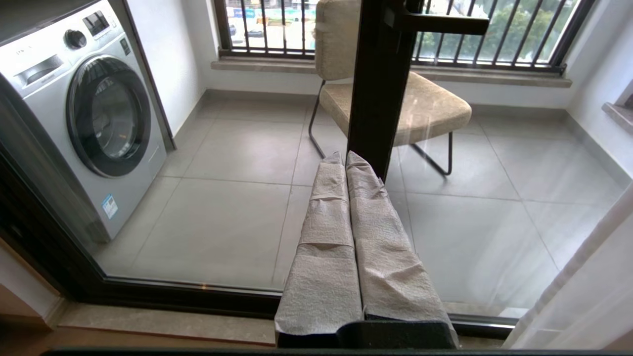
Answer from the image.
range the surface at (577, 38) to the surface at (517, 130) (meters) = 0.6
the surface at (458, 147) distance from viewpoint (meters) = 1.8
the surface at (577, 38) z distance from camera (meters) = 1.9
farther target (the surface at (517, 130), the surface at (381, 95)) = surface at (517, 130)
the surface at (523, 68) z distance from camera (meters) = 2.0
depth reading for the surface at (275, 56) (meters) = 2.0
